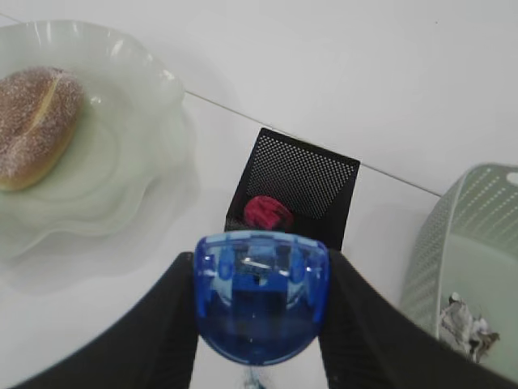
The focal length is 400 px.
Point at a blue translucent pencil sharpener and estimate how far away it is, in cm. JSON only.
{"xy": [261, 283], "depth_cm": 10.6}
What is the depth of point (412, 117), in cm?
43.7
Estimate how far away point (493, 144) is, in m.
0.43
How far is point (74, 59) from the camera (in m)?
0.38
